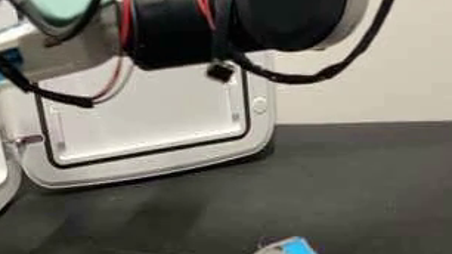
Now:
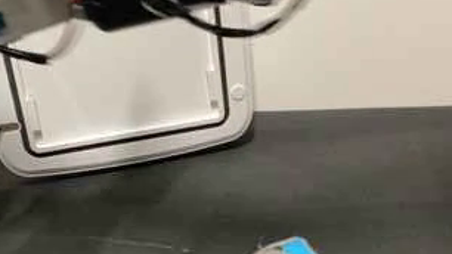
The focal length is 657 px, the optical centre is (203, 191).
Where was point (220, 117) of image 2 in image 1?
[242, 130]
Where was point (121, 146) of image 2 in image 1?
[143, 159]
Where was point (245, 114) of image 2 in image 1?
[267, 127]
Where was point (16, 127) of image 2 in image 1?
[41, 139]
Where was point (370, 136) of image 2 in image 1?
[391, 150]
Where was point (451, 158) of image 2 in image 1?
out of view
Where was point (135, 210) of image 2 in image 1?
[156, 222]
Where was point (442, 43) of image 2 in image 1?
out of view
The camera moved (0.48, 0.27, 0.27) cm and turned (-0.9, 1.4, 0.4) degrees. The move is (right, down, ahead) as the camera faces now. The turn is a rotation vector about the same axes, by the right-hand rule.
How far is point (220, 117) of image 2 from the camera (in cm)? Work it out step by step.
Same point in image 1: (242, 130)
Lens distortion: small
Without the rotation = (242, 130) rotated by (0.9, -1.4, -0.4) degrees = (225, 119)
Shift in x = 225 - 220 = 5 px, too small to triangulate
Depth by eye ≈ 70.6 cm
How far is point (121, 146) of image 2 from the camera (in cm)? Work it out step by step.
Same point in image 1: (143, 159)
Lens distortion: small
Without the rotation = (143, 159) rotated by (0.9, -1.4, -0.4) degrees = (126, 149)
Shift in x = 126 - 121 = 5 px, too small to triangulate
Depth by eye ≈ 68.7 cm
